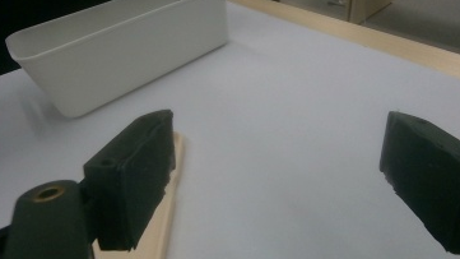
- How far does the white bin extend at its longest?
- roughly 25.7 cm
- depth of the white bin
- roughly 32.1 cm
